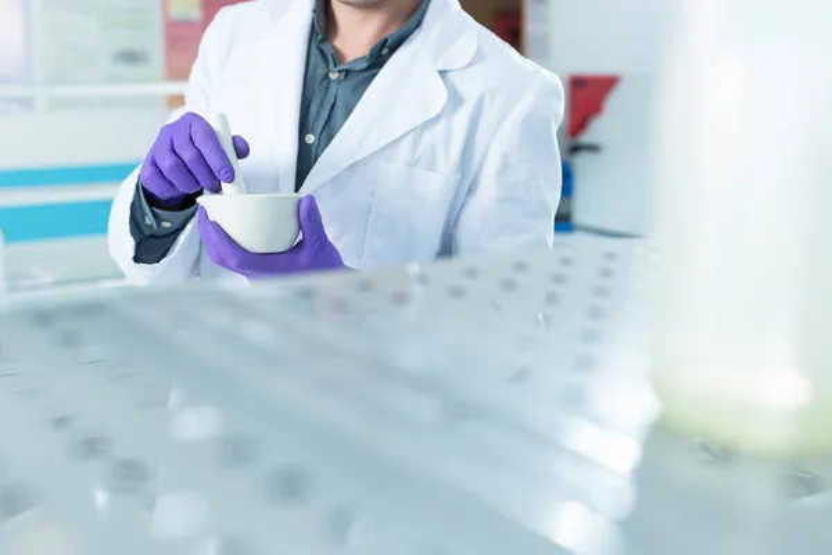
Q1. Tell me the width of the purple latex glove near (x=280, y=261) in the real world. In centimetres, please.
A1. About 9.8cm

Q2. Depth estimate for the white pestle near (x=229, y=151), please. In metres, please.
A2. About 1.682m

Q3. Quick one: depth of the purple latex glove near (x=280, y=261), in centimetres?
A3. About 171.2cm

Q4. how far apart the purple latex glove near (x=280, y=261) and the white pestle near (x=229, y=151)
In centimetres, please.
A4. About 14.5cm

